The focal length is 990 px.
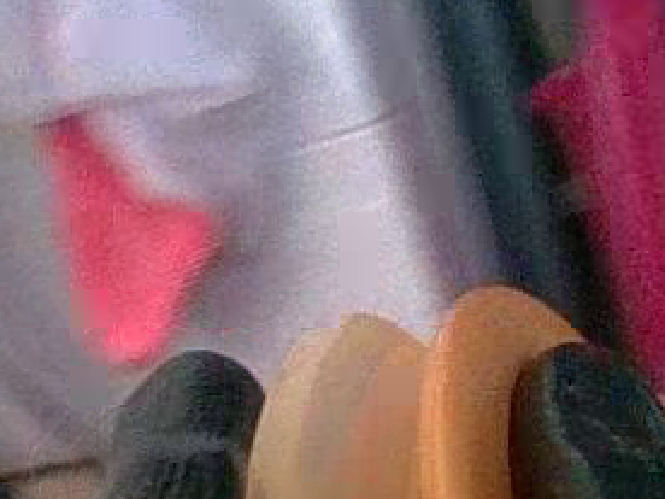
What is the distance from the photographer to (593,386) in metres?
0.082

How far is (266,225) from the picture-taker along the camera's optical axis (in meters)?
0.528

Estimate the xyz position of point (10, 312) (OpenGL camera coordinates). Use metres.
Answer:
(-0.203, -0.040, -0.598)

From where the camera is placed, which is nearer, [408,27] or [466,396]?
[466,396]

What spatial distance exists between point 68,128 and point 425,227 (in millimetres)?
207

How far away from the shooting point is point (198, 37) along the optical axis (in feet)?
1.596

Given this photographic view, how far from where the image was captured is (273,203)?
52.2cm

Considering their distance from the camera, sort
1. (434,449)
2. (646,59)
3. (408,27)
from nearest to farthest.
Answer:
(434,449), (646,59), (408,27)

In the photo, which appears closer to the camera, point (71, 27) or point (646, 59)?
point (646, 59)

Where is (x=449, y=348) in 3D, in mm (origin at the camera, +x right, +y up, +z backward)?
(11, -9, -89)

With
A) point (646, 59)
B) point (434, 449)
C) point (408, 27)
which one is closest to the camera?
point (434, 449)

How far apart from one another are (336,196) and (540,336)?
41.2 centimetres

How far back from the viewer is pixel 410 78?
498 mm

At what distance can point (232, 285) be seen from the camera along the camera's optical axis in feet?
1.798

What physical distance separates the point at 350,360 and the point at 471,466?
0.074ft

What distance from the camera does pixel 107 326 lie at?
529mm

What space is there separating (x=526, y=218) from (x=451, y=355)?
0.445m

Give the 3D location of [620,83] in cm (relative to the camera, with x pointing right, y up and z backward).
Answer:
(12.6, 7.2, -43.5)

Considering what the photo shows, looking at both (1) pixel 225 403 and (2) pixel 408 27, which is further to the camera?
(2) pixel 408 27

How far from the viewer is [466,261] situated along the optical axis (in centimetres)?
52.0

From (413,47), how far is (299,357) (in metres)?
0.421

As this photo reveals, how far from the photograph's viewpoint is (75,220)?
53.8 cm

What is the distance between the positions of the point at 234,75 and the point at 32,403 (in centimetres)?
24.8
